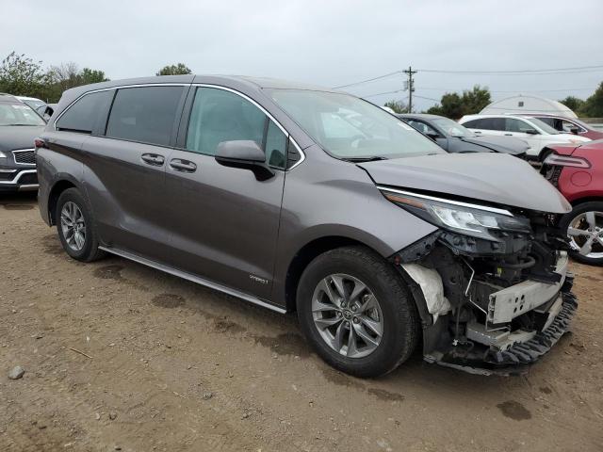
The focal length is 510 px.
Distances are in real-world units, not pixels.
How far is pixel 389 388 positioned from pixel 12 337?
255cm

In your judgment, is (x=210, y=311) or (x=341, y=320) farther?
(x=210, y=311)

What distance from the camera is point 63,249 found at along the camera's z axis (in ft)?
17.4

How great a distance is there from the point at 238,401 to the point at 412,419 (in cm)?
95

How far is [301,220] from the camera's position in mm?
3076

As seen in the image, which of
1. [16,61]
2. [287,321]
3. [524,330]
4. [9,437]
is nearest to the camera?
[9,437]

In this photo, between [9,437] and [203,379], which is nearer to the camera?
[9,437]

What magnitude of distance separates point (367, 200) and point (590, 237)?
11.6 feet

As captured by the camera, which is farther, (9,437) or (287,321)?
(287,321)

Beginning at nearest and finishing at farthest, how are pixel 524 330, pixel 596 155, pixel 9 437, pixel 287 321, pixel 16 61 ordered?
pixel 9 437 < pixel 524 330 < pixel 287 321 < pixel 596 155 < pixel 16 61

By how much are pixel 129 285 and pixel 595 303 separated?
4.01 meters

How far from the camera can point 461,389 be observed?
3.03 meters

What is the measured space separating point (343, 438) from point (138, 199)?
8.29 feet

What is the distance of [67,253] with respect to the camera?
5.16 meters

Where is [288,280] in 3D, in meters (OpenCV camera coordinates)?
(-0.08, 0.35, 3.24)

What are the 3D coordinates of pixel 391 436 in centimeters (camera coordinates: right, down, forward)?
(46, 107, 257)

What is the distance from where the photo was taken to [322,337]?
3143 millimetres

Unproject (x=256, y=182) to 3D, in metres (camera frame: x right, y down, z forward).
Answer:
(-0.29, -0.29, 3.31)

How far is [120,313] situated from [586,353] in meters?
3.37

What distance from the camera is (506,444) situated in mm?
2537

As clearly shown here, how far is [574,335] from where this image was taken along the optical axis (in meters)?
3.71

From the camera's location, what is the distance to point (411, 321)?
2732mm

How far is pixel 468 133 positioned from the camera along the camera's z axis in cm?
1061
